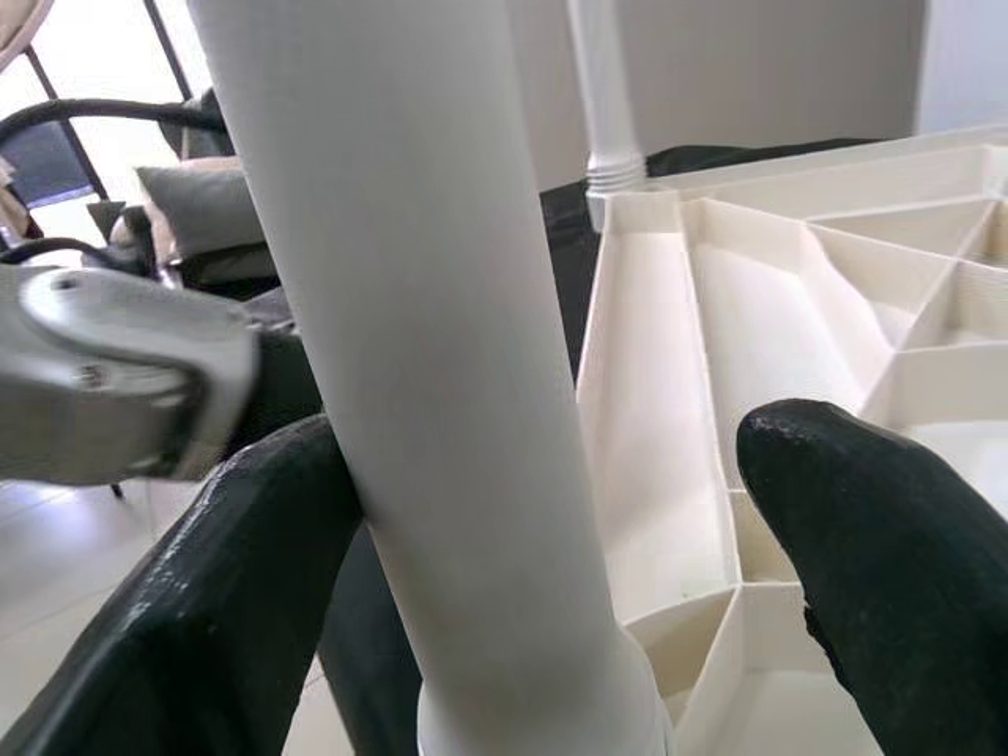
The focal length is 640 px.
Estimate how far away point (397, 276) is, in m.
0.070
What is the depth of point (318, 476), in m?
0.080
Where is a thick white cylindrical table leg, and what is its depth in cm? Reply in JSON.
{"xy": [372, 111], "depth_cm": 6.4}
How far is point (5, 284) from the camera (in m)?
0.175
